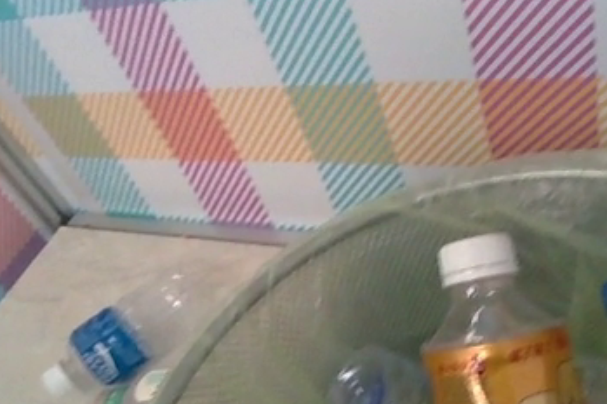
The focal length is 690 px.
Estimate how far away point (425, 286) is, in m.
0.309
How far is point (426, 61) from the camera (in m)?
0.523
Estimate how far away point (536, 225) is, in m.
0.272
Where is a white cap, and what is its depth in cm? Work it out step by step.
Pixel: (482, 256)
Edge pixels: (440, 265), (514, 251)
Apparent size = √((514 - 440)² + (265 - 251)²) = 75 px
Real size ≈ 3.0 cm
Depth = focal length · real size / apparent size = 690 · 3.0 / 75 = 27.6 cm
